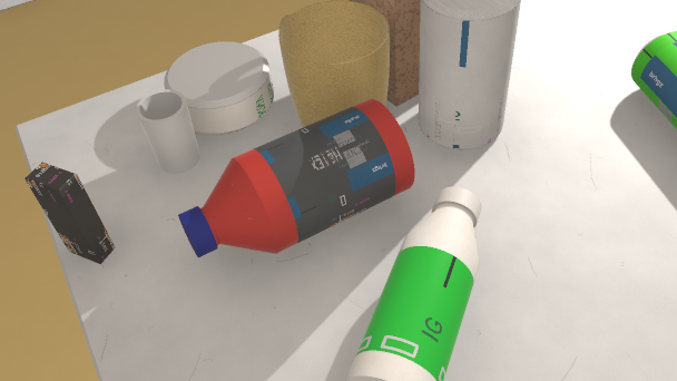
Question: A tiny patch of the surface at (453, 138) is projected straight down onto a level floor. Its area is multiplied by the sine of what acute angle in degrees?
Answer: 0°

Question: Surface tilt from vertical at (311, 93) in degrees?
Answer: 2°

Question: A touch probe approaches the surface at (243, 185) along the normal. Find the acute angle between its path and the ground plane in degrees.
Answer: 52°

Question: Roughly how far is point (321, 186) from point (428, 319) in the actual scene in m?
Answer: 0.11 m

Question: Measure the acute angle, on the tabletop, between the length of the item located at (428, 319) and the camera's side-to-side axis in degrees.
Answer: 68°

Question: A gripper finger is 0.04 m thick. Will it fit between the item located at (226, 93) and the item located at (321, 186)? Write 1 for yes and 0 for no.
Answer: 1

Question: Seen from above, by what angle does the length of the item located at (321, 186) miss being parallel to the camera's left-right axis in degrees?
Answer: 30°

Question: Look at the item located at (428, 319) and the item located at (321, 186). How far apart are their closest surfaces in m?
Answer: 0.02 m

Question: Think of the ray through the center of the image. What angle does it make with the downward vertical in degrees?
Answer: 42°

